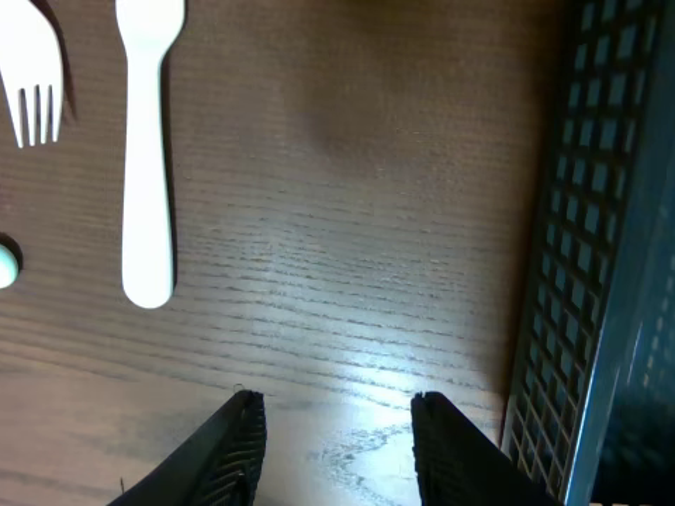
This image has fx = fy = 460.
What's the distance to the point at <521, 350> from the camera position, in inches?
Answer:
7.7
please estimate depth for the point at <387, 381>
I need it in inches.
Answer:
8.5
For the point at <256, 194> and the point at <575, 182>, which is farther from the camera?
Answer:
point at <256, 194>
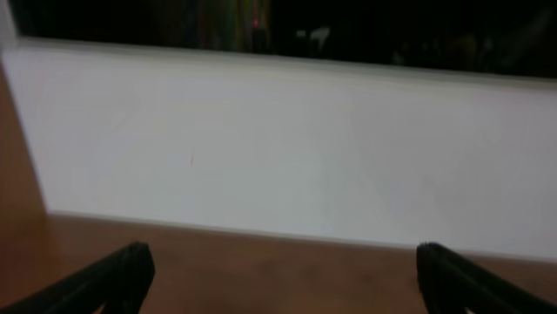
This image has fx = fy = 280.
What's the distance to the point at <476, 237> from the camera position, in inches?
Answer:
24.6
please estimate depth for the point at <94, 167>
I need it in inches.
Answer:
23.7
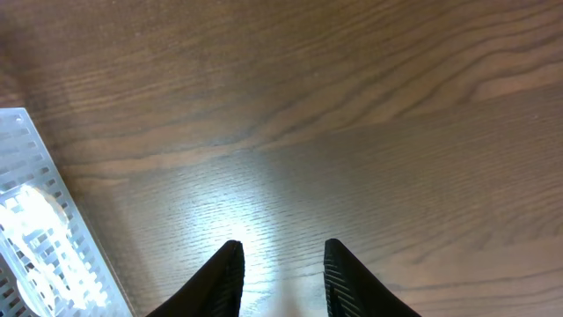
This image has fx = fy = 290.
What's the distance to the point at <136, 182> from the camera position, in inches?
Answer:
12.0
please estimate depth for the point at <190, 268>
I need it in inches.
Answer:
13.2
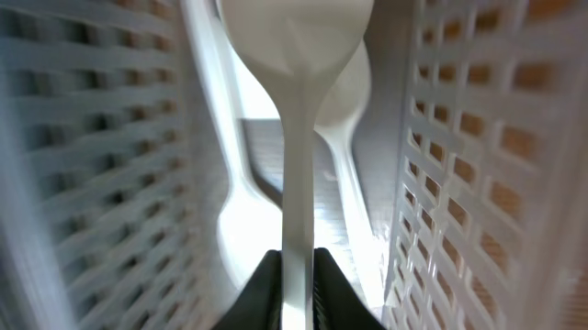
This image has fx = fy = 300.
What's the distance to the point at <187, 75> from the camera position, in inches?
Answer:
5.5
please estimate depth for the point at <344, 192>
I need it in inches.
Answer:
6.0
